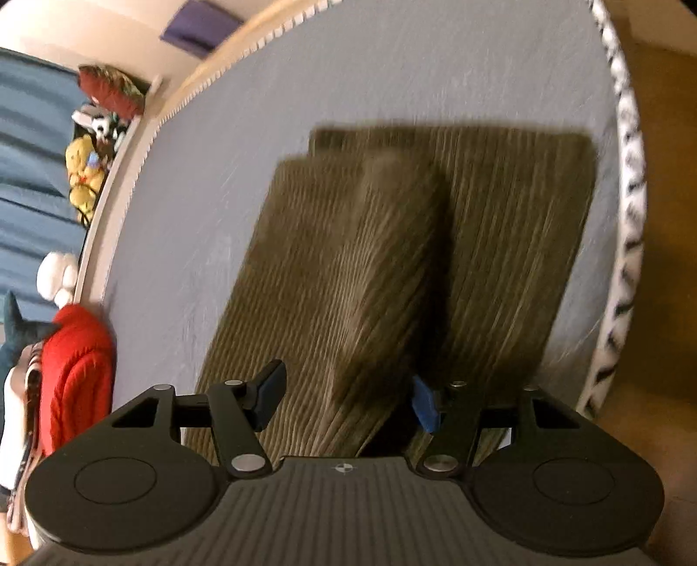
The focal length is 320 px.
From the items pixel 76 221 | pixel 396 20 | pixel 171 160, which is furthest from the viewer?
pixel 76 221

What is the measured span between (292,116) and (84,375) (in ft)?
2.79

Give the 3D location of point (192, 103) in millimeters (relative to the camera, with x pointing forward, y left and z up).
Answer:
(694, 412, 510)

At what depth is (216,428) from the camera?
0.229 ft

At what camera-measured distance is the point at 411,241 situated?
5.39 inches

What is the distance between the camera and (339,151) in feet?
0.65

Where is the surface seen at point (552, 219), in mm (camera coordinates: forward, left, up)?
(111, -84, 30)

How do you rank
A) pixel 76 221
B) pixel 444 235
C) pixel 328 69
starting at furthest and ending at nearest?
1. pixel 76 221
2. pixel 328 69
3. pixel 444 235

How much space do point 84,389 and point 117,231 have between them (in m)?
0.68

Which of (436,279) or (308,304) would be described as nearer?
(436,279)

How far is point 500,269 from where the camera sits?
11.7 centimetres

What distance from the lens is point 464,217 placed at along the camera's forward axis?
0.428 feet

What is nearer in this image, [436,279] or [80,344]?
[436,279]

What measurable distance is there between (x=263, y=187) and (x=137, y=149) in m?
1.16

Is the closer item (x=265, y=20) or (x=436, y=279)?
(x=436, y=279)

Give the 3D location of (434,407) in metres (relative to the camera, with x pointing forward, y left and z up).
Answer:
(0.089, -0.026, -0.033)

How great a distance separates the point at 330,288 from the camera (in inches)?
6.41

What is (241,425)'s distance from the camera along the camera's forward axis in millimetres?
71

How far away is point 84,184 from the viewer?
1012 millimetres

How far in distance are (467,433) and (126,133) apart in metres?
1.50

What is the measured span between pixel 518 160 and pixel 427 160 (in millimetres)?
44

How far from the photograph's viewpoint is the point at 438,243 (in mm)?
137

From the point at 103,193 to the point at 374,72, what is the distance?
126.3cm
